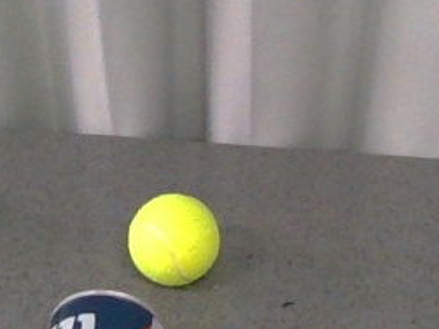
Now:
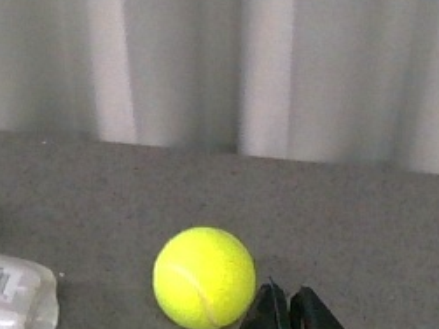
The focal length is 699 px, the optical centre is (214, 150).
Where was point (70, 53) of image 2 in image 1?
[50, 52]
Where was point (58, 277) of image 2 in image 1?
[43, 247]
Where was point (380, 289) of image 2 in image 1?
[333, 250]
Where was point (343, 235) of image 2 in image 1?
[301, 207]
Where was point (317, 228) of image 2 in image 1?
[278, 202]
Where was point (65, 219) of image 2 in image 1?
[48, 199]
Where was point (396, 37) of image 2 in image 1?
[345, 30]
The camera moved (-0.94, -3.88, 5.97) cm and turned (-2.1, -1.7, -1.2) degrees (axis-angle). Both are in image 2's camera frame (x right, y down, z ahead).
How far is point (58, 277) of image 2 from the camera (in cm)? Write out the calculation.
Match in image 1: (43, 247)
Lens distortion: small
Corrected for the turn = (43, 247) rotated by (2.1, 1.7, 1.2) degrees = (64, 217)
Parallax in y = 217 − 277 = -60 px
Pixels from centre = 217 − 150 = 67 px
Depth = (focal length × move down − pixels from centre × move ahead) ÷ parallax = (699 × (-3.88) − 67 × 5.97) ÷ (-60) = (-2712.12 − 399.99) ÷ (-60) = -3112.11 ÷ (-60) = 51.9 cm
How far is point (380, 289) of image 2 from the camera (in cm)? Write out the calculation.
Match in image 1: (333, 250)
Lens distortion: small
Corrected for the turn = (333, 250) rotated by (2.1, 1.7, 1.2) degrees = (352, 227)
Parallax in y = 227 − 289 = -62 px
Pixels from centre = 227 − 150 = 77 px
Depth = (focal length × move down − pixels from centre × move ahead) ÷ parallax = (699 × (-3.88) − 77 × 5.97) ÷ (-62) = (-2712.12 − 459.69) ÷ (-62) = -3171.81 ÷ (-62) = 51.2 cm
